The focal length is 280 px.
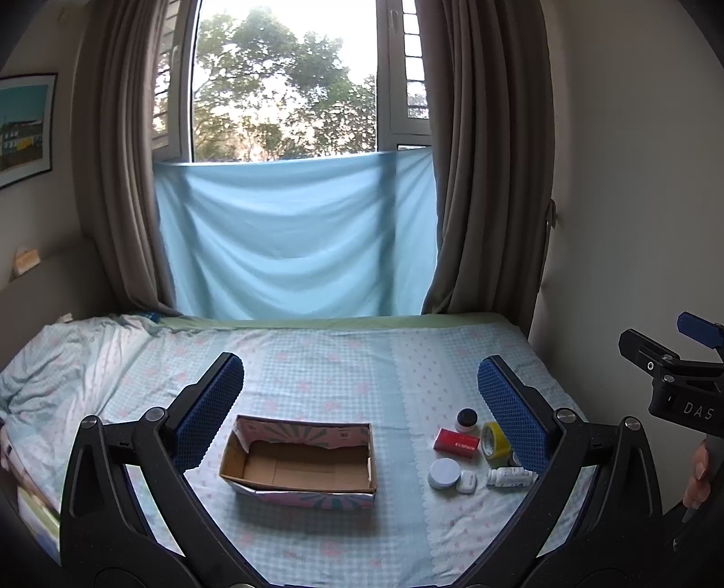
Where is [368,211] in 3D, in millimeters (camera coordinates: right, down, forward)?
(20, -270, 1129)

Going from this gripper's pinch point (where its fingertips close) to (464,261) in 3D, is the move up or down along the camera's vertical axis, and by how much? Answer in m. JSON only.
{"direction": "up", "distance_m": 0.093}

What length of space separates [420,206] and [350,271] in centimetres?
41.5

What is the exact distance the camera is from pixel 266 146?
103.3 centimetres

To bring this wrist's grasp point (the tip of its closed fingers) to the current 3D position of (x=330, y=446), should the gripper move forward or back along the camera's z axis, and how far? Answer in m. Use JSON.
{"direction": "forward", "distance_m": 0.437}

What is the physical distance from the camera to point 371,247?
1.19 meters

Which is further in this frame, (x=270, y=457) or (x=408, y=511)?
(x=270, y=457)

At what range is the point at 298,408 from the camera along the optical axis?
0.69 meters

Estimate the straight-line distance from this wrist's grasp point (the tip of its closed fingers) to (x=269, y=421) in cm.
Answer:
55.1

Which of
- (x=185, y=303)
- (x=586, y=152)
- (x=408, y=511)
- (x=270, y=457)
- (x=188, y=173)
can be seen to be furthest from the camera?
(x=185, y=303)

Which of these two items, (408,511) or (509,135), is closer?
(408,511)

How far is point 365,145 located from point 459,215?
1.588ft

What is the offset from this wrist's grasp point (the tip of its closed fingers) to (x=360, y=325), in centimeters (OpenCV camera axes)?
(-1.0, 14.6, 90.5)

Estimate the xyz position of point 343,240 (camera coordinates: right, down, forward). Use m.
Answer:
(-0.086, -0.153, 1.176)

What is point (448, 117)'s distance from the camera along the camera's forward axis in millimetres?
824

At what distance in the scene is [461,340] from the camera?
923mm

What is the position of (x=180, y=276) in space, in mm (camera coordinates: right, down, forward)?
(-940, -5, 1218)

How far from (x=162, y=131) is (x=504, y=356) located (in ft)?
5.61

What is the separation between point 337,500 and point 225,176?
46.91 inches

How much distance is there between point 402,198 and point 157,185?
1.13 metres

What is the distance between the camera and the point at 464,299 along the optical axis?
3.531ft

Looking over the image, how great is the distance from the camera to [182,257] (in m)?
1.17

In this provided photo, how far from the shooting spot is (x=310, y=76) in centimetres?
92.7

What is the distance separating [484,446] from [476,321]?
1.814 feet

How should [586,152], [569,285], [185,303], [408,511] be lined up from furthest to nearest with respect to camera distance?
[185,303] > [569,285] > [586,152] > [408,511]

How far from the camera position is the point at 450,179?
0.90m
